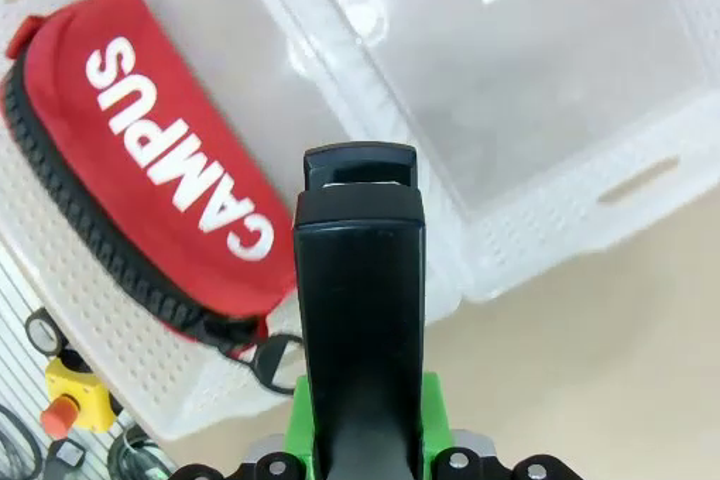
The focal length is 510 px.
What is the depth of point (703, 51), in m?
0.24
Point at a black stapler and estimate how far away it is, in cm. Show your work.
Pixel: (359, 338)
Edge pixels: (304, 333), (422, 333)
Apparent size = 422 - 304 = 118 px
True size ≈ 2.5 cm
Depth = focal length · true size / apparent size = 510 · 2.5 / 118 = 10.8 cm
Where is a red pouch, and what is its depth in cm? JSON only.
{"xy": [150, 154], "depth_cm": 24.7}
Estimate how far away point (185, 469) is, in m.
0.10
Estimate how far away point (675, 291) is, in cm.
31.4
